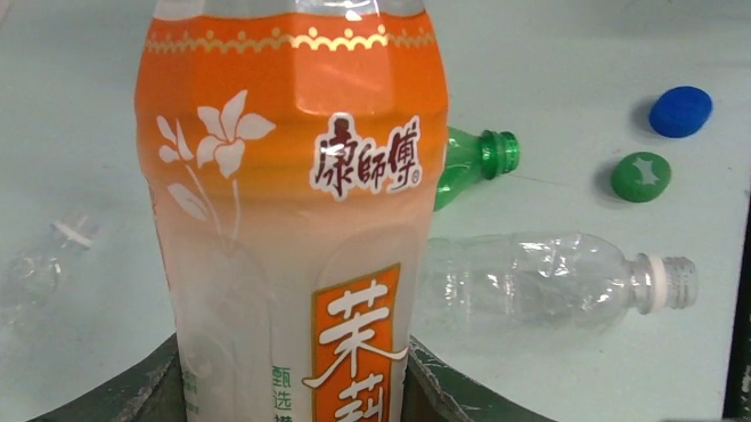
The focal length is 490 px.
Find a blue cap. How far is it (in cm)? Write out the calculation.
Position in the image: (680, 111)
Edge pixels: (663, 94), (698, 129)
Size in the image = sqrt((698 - 663)**2 + (129 - 94)**2) = 49 px
Real size ~ 3.0 cm
Distance from the camera = focal length * real size / size in the image = 490 * 3.0 / 49 = 30.0 cm
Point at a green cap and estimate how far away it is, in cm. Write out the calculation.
Position in the image: (643, 171)
Edge pixels: (623, 159), (658, 194)
Size in the image = sqrt((658 - 623)**2 + (194 - 159)**2) = 49 px
Real size ~ 2.9 cm
Distance from the camera = focal length * real size / size in the image = 490 * 2.9 / 49 = 29.0 cm
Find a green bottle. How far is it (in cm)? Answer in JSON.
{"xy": [482, 156], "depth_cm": 31.5}
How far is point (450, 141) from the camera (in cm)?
30.6
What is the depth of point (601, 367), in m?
0.280
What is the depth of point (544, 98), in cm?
34.0
